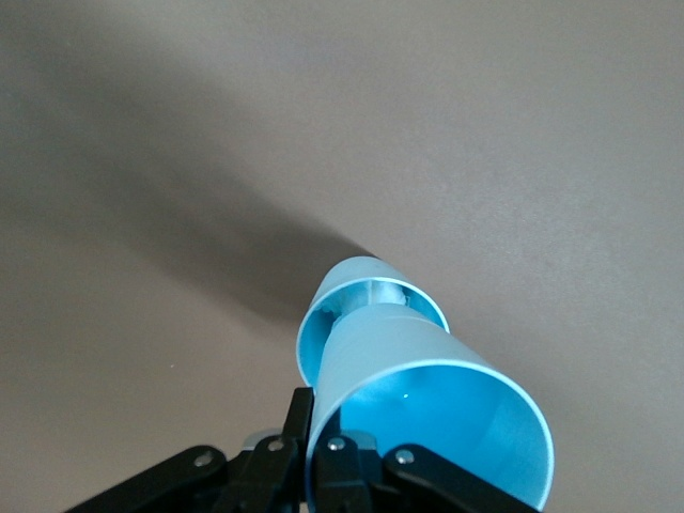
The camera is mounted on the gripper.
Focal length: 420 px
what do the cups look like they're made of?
they look like they're made of plastic.

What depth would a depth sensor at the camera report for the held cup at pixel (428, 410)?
Somewhere near 19.0 centimeters.

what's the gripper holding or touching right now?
it's at the near light blue cup, and seems to be gripping it by its side.

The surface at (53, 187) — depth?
Estimated at 25.3 centimeters.

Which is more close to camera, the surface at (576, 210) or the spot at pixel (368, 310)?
The spot at pixel (368, 310), by the look of it.

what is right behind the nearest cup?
another light blue cup

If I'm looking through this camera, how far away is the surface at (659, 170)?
26.4 centimeters, roughly.

